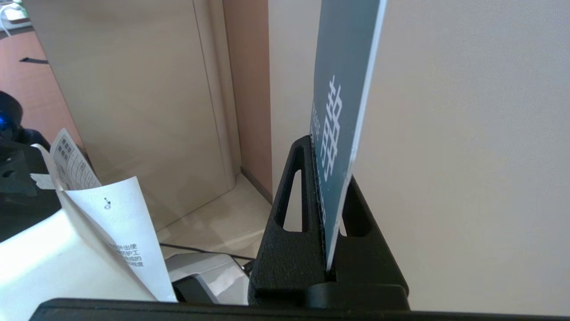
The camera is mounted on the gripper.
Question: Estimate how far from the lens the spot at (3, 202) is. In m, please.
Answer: around 0.194 m

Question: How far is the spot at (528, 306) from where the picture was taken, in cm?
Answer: around 43.3 cm

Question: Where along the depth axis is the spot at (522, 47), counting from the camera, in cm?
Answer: around 29.0 cm

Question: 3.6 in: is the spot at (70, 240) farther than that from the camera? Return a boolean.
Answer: true

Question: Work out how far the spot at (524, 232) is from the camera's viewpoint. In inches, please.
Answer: around 15.0 in

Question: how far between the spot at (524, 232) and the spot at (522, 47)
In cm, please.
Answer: around 24.5 cm

